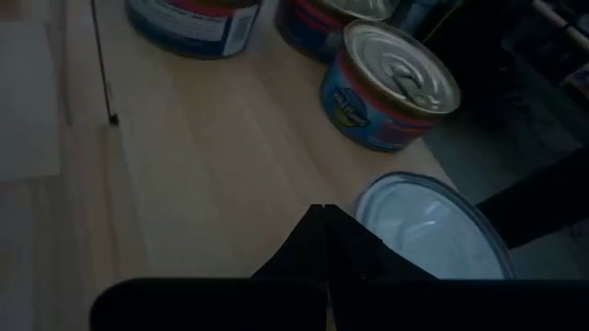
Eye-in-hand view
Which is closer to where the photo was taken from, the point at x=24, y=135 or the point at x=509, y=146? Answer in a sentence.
The point at x=24, y=135 is closer.
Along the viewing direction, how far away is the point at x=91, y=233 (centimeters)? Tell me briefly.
Estimated at 23.8cm.
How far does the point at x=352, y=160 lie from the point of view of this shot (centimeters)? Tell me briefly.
Approximately 18.2cm.
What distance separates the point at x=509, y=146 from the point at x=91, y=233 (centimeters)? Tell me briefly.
~242.3cm
